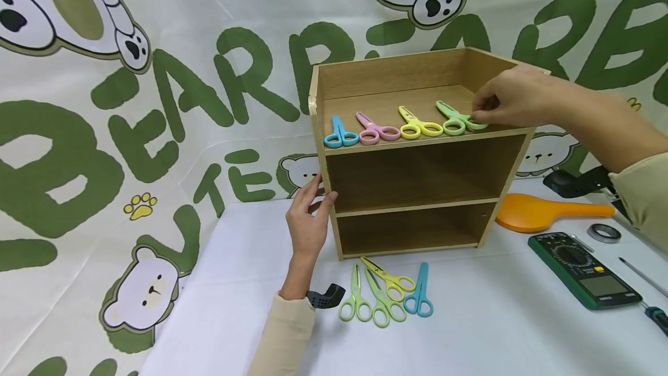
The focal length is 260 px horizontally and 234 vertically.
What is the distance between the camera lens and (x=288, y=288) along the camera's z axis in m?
0.384

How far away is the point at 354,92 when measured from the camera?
56.6 cm

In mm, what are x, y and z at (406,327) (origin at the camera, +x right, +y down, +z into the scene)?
(126, 270, 446)

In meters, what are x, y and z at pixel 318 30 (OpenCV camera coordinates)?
(-0.030, -0.339, 0.497)

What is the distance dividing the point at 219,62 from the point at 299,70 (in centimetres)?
16.7

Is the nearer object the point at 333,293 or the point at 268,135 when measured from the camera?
the point at 333,293

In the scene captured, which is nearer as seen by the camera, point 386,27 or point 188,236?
point 386,27

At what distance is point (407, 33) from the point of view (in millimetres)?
511

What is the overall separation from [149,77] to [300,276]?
0.465m

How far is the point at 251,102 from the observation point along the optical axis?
1.980 ft

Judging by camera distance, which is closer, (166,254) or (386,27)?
(386,27)

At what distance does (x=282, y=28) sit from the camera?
503mm

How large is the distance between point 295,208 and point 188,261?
1.258ft

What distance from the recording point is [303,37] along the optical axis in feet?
1.663

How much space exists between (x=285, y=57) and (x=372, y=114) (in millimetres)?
245

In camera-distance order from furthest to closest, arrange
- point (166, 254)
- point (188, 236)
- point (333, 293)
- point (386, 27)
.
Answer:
point (188, 236) → point (166, 254) → point (386, 27) → point (333, 293)

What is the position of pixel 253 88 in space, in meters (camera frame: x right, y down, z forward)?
(-0.179, -0.248, 0.576)

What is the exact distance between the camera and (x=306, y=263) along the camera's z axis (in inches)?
15.63

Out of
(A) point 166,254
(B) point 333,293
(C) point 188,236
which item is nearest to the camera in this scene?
(B) point 333,293

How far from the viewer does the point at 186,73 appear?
1.807 feet

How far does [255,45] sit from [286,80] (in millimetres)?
91

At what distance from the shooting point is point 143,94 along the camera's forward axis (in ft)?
1.468

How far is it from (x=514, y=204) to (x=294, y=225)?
570 millimetres
